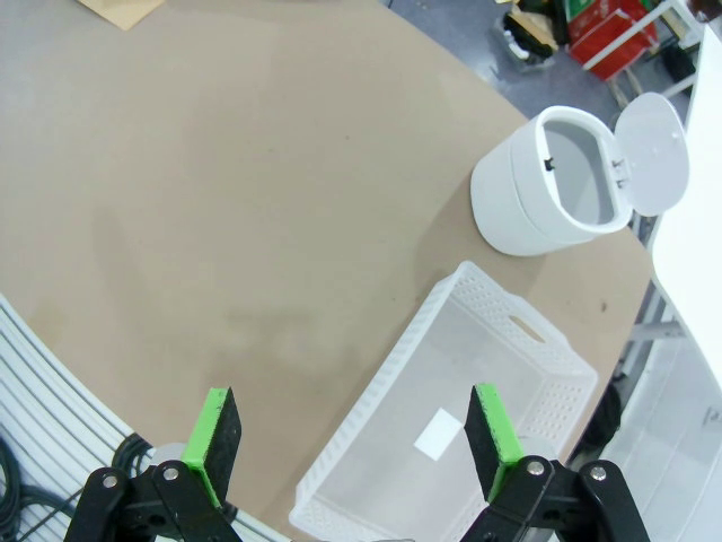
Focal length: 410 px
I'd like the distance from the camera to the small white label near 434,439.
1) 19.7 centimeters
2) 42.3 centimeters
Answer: 2) 42.3 centimeters
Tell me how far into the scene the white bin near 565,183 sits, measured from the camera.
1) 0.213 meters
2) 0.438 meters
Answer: 2) 0.438 meters
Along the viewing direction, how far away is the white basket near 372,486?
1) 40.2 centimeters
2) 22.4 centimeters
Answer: 1) 40.2 centimeters
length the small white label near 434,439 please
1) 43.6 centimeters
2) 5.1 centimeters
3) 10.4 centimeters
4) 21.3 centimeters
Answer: 2) 5.1 centimeters
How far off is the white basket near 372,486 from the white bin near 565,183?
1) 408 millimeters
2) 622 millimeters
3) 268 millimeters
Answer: 1) 408 millimeters
